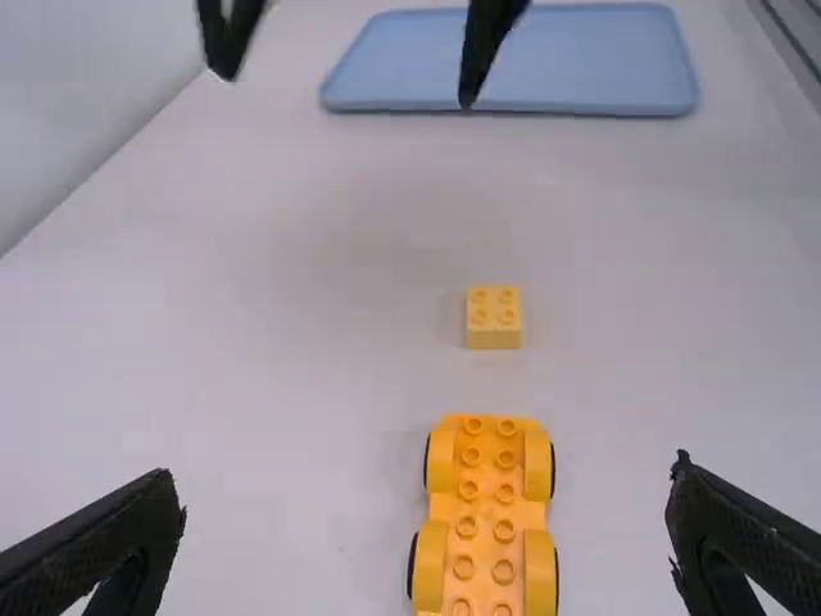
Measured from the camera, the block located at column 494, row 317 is 30 cm away.
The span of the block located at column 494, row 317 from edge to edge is 3 cm.
